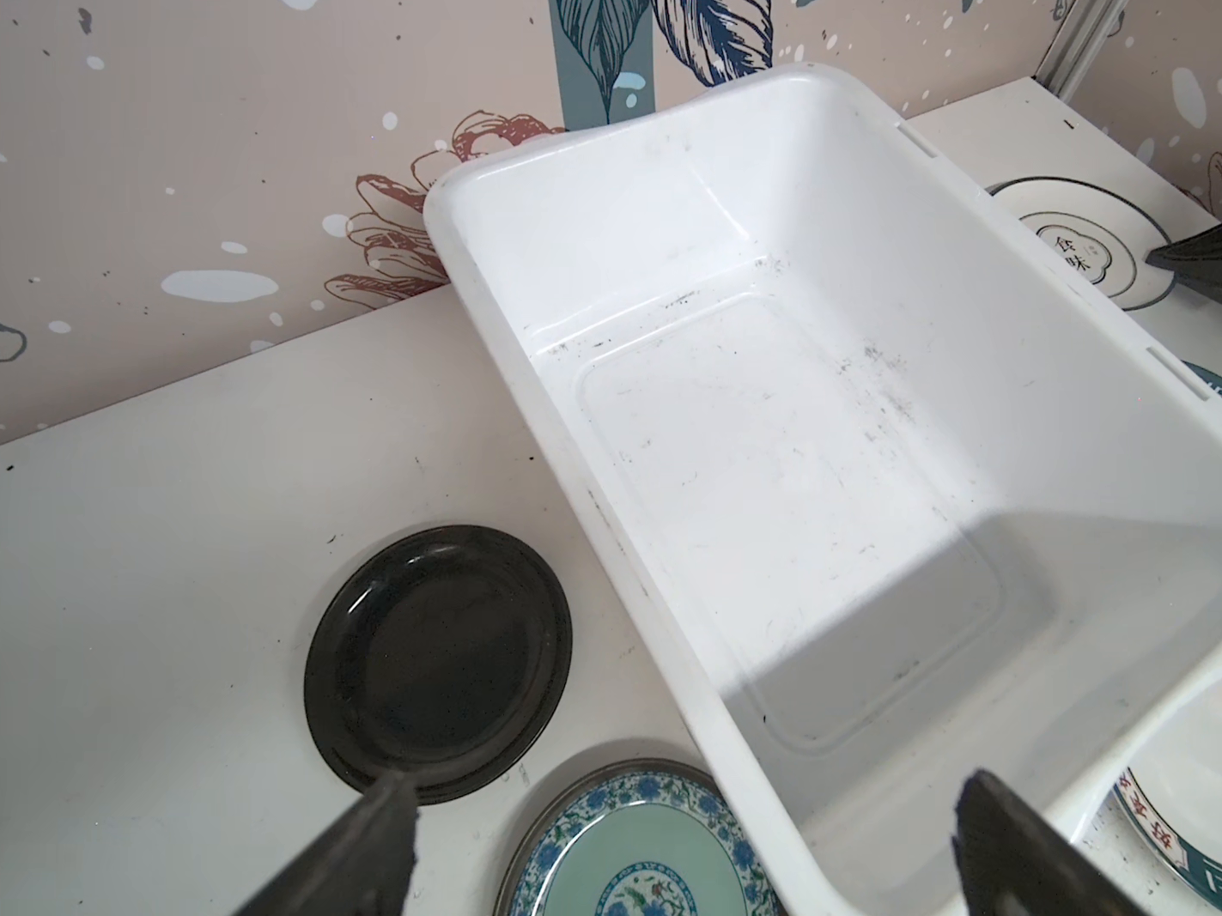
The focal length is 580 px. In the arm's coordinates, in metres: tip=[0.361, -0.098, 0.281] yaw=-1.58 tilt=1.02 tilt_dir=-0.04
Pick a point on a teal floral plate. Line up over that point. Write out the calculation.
Teal floral plate: pixel (639, 884)
Spot straight below the gripper: (654, 835)
Gap right in the image ~ -0.008 m
Gap up in the image ~ -0.021 m
Image right, in the arm's axes = (cos(yaw), sin(yaw)) = (cos(-1.58), sin(-1.58)) = (-0.009, -1.000)
Image up, in the arm's axes = (-sin(yaw), cos(yaw)) = (1.000, -0.009)
Move = gap right * image right + gap up * image up = -0.008 * (-0.009, -1.000) + (-0.021) * (1.000, -0.009) = (-0.021, 0.008) m
Target = tip + move = (0.361, -0.098) + (-0.021, 0.008) = (0.340, -0.090) m
Distance to move = sqrt((-0.021)**2 + 0.008**2) = 0.022 m
Lined up already (within 0.02 m)? 0.022 >= 0.02, so no
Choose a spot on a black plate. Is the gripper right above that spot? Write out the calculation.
Black plate: pixel (440, 652)
Spot straight below the gripper: (654, 835)
Gap right in the image ~ -0.131 m
Gap up in the image ~ 0.090 m
Image right, in the arm's axes = (cos(yaw), sin(yaw)) = (cos(-1.58), sin(-1.58)) = (-0.009, -1.000)
Image up, in the arm's axes = (-sin(yaw), cos(yaw)) = (1.000, -0.009)
Move = gap right * image right + gap up * image up = -0.131 * (-0.009, -1.000) + 0.090 * (1.000, -0.009) = (0.091, 0.130) m
Target = tip + move = (0.361, -0.098) + (0.091, 0.130) = (0.452, 0.032) m
Distance to move = sqrt(0.091**2 + 0.130**2) = 0.159 m
Lined up (within 0.02 m)? 0.159 >= 0.02, so no
